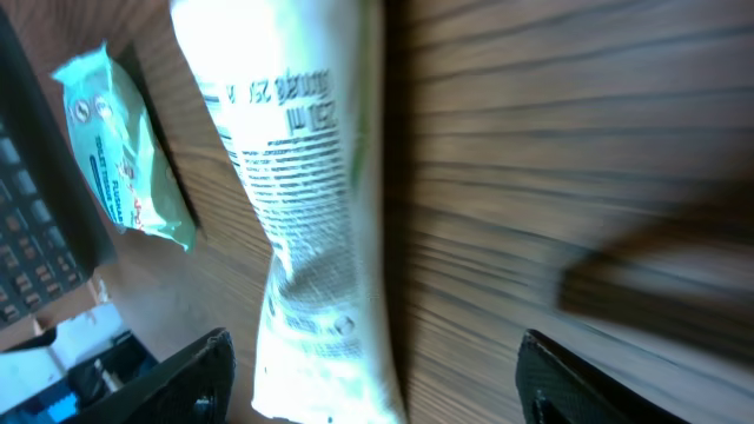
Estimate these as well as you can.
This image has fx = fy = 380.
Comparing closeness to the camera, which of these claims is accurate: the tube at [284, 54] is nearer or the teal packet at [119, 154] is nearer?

the tube is nearer

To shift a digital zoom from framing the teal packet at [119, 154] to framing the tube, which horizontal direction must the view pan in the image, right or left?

right

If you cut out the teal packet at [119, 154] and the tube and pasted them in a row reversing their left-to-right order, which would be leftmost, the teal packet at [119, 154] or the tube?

the tube

